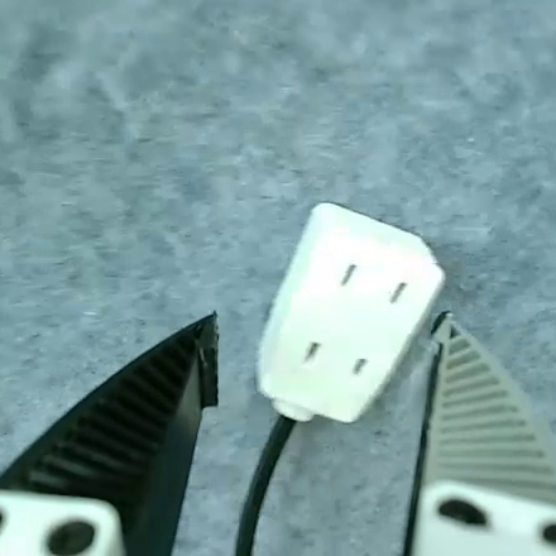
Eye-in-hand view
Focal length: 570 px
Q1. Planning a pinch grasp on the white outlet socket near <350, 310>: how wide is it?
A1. 33 mm

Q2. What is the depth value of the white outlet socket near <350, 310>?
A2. 129 mm

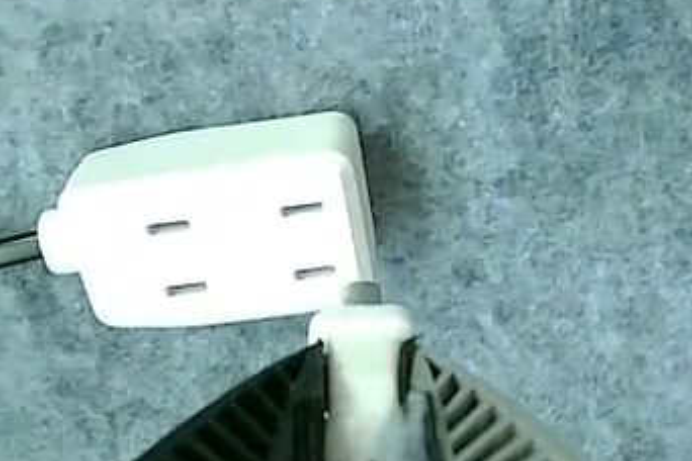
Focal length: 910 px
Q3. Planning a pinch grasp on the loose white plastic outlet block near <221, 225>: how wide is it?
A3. 33 mm

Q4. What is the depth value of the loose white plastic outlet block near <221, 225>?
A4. 147 mm

